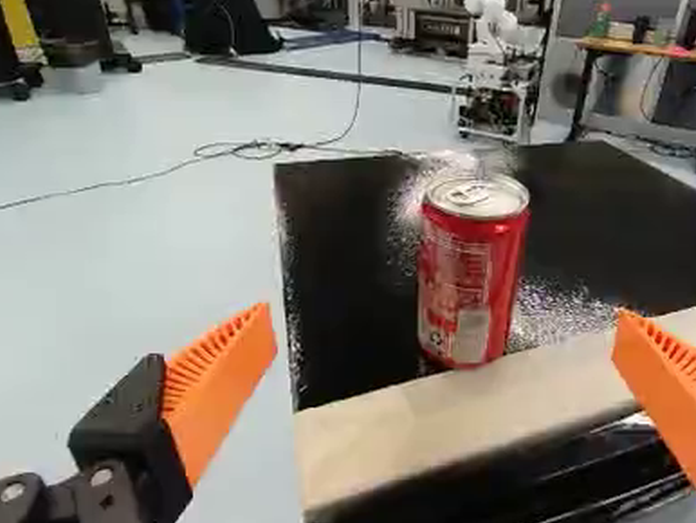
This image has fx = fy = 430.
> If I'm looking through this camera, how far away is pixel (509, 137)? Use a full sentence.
The distance between the lens and pixel (509, 137) is 2.76m.
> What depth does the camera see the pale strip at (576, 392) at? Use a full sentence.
From the lens, the pale strip at (576, 392) is about 0.23m away.
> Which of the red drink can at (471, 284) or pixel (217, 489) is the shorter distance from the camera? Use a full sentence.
Of the red drink can at (471, 284) and pixel (217, 489), the lower depth value goes to the red drink can at (471, 284).
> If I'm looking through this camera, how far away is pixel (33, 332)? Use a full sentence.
From the lens, pixel (33, 332) is about 1.47m away.
